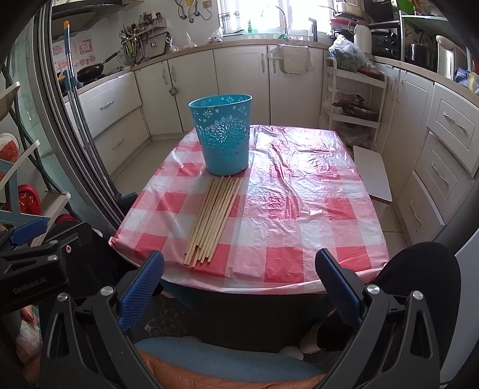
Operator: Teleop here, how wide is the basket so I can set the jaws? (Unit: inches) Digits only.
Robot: 4.0
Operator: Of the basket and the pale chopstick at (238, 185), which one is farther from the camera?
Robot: pale chopstick
